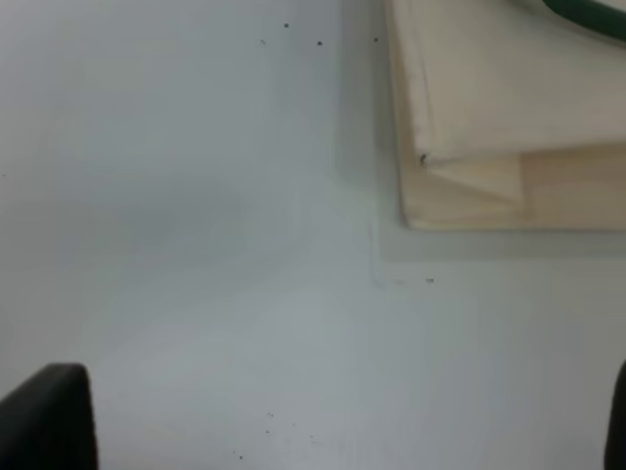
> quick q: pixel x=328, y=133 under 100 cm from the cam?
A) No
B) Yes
B)
